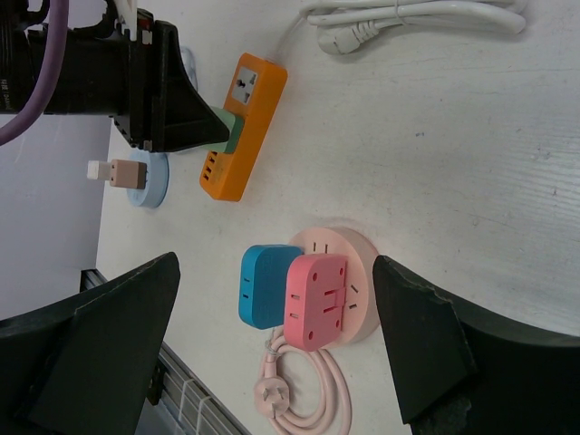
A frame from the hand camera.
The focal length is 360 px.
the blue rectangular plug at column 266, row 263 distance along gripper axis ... 0.067 m
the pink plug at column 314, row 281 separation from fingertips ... 0.095 m
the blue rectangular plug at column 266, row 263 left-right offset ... 0.012 m left
